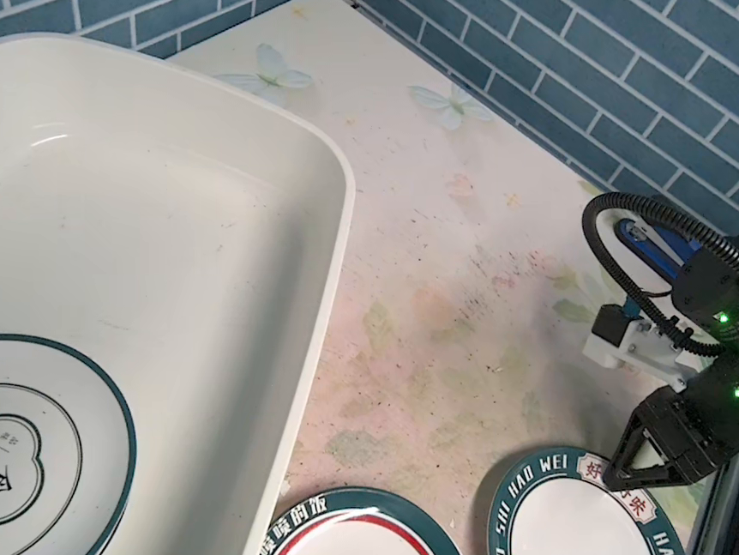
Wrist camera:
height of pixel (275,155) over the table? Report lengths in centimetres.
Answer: 6.2
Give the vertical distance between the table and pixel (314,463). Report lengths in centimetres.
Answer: 0.0
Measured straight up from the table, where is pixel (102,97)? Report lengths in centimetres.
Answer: 6.1
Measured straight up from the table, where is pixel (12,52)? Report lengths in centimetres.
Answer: 9.4
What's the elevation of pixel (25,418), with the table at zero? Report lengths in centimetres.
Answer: 2.7
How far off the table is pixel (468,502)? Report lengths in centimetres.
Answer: 0.0
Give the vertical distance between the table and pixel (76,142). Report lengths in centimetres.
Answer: 2.3
